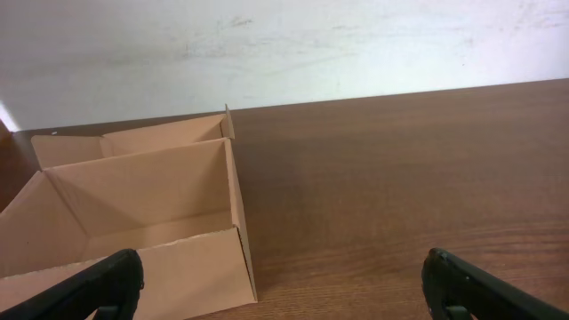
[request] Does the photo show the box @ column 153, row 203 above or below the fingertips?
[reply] above
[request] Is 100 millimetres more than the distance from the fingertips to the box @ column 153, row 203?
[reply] no
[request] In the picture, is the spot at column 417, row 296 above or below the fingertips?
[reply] below
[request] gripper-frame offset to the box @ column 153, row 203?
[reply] 155 millimetres to the left, 121 millimetres down, 210 millimetres forward
